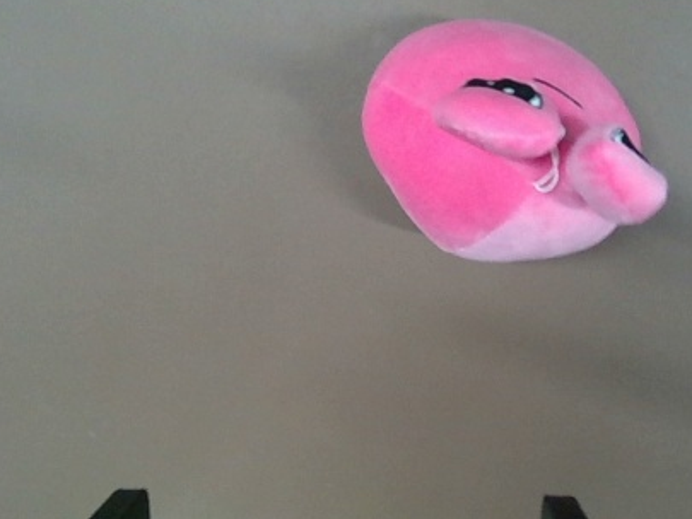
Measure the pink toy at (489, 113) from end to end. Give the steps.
Actual size ≈ 15.3 cm
Endpoints: (442, 22), (561, 253)
Apparent size = √((561 - 442)² + (253 - 22)²) = 260 px
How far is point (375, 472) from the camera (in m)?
0.593
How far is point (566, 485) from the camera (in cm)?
57.9
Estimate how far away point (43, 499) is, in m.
0.639
